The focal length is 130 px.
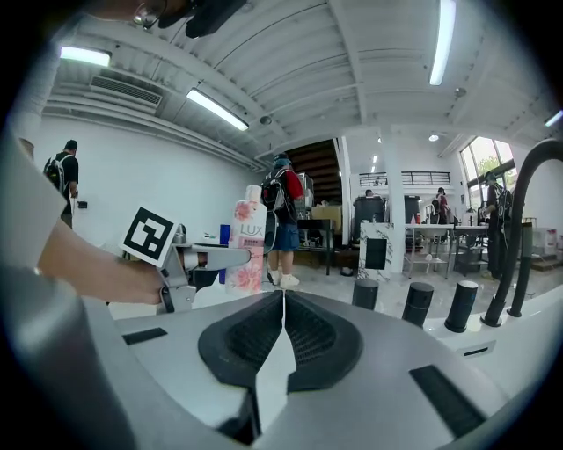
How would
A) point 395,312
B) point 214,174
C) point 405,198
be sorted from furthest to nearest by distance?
point 214,174 > point 405,198 > point 395,312

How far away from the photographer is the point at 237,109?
75.98 inches

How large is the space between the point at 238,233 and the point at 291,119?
303.6 cm

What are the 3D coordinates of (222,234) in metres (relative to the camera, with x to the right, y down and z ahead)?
(-0.180, 0.026, 0.368)

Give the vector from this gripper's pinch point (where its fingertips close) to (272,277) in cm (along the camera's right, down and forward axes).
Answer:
(-13.6, 60.5, 149.7)

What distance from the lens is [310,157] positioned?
3.287m

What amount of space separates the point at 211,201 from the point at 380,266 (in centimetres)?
362.5

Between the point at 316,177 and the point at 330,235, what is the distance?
245.3 centimetres

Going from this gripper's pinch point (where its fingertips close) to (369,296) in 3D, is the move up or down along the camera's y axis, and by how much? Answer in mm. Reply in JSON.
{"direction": "down", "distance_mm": 64}

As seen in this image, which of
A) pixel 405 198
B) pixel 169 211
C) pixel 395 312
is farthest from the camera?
pixel 169 211

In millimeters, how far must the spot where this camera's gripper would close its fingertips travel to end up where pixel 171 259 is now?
140

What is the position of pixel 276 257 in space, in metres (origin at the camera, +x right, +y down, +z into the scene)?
(-0.085, 0.392, 1.600)

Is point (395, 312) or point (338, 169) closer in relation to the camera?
point (395, 312)

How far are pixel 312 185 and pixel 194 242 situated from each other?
10.318ft

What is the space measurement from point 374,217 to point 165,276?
7.885 ft

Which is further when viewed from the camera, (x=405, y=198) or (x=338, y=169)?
(x=338, y=169)

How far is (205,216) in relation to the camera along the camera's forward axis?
2.878 meters

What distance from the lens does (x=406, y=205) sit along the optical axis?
1823mm

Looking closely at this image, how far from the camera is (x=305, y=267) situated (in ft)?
7.798

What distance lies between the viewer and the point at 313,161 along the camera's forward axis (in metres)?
3.446

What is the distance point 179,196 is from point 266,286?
252.8 centimetres

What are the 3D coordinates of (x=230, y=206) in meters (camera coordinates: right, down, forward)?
(-1.475, -0.505, 3.482)

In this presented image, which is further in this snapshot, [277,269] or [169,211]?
[169,211]

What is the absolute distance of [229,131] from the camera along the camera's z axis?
2539mm

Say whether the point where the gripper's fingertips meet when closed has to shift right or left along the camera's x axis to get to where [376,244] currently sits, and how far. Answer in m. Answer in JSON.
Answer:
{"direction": "right", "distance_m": 1.267}

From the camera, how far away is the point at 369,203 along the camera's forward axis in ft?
7.376

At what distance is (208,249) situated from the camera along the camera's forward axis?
0.603ft
